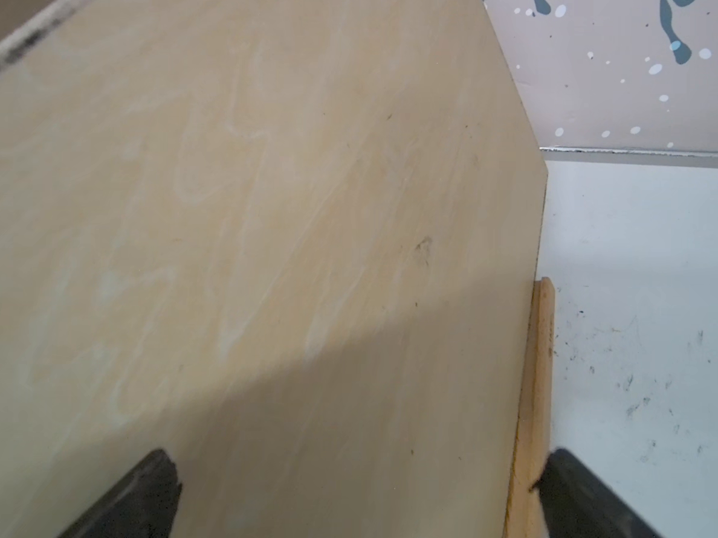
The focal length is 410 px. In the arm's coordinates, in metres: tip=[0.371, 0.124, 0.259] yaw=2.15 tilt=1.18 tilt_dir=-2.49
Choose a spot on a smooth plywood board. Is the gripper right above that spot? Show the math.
Smooth plywood board: pixel (190, 236)
Where the gripper would land: (395, 526)
Error right in the image ≈ -0.041 m
Error up in the image ≈ 0.046 m
Image right, in the arm's axes = (cos(yaw), sin(yaw)) = (cos(2.15), sin(2.15)) = (-0.547, 0.837)
Image up, in the arm's axes = (-sin(yaw), cos(yaw)) = (-0.837, -0.547)
Move = error right × image right + error up × image up = -0.041 × (-0.547, 0.837) + 0.046 × (-0.837, -0.547) = (-0.016, -0.059) m
Target = tip + move = (0.371, 0.124) + (-0.016, -0.059) = (0.355, 0.065) m
Distance to move = √((-0.016)² + (-0.059)²) = 0.061 m
Lined up (within 0.02 m)? 0.061 ≥ 0.02, so no
